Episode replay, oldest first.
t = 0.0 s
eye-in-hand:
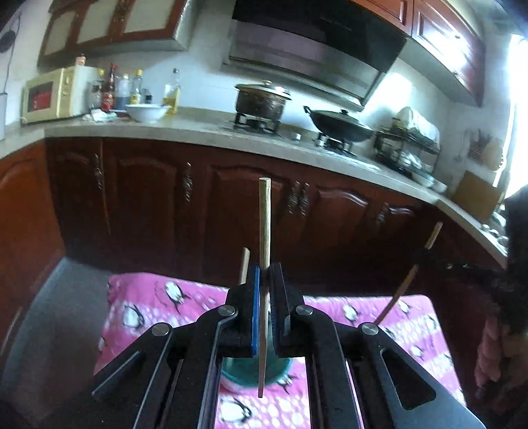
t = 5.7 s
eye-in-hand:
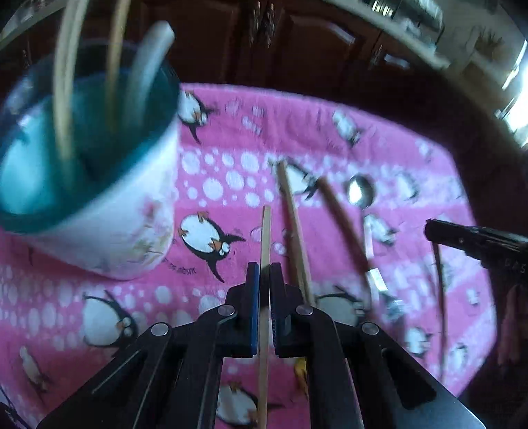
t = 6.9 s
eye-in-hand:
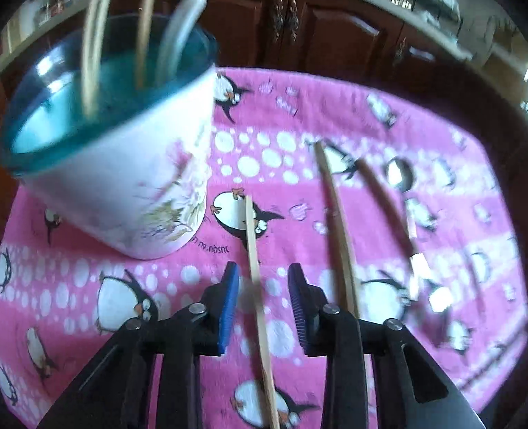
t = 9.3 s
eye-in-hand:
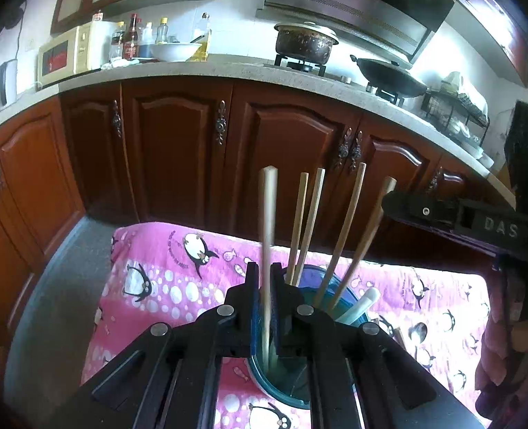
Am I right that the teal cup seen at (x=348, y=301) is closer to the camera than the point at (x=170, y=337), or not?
No.
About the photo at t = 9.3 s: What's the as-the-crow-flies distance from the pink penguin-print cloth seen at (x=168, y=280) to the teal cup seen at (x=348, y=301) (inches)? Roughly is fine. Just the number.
9
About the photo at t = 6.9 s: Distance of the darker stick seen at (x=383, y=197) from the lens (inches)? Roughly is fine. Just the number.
7
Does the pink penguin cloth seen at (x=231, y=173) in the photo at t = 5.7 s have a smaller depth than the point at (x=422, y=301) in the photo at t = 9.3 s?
Yes.
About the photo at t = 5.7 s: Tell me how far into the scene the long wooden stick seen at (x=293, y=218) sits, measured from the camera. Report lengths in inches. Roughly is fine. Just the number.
8
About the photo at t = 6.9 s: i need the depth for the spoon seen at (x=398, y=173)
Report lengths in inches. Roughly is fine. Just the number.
8
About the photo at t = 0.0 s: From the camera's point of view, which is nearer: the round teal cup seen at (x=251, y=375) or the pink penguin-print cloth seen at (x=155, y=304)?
round teal cup
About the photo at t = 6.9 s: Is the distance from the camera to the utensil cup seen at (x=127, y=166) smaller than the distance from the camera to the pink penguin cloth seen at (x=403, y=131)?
Yes.
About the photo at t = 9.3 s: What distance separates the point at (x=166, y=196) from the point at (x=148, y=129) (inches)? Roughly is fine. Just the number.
11
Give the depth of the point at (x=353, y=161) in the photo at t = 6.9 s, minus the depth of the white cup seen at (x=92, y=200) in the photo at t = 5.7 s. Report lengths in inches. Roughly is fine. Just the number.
6
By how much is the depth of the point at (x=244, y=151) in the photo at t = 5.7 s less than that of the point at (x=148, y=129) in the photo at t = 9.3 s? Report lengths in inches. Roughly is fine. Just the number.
16
